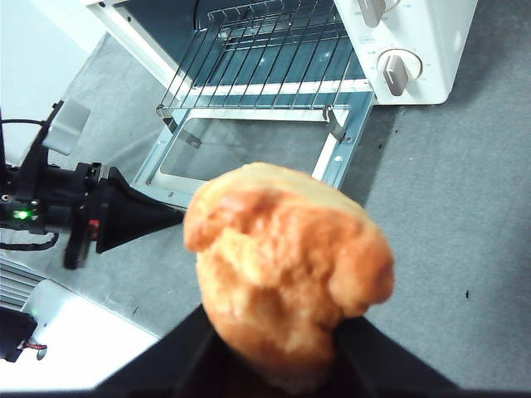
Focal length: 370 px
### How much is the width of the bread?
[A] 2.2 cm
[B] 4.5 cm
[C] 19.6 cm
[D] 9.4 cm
[B] 4.5 cm

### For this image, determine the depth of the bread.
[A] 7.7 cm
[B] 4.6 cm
[A] 7.7 cm

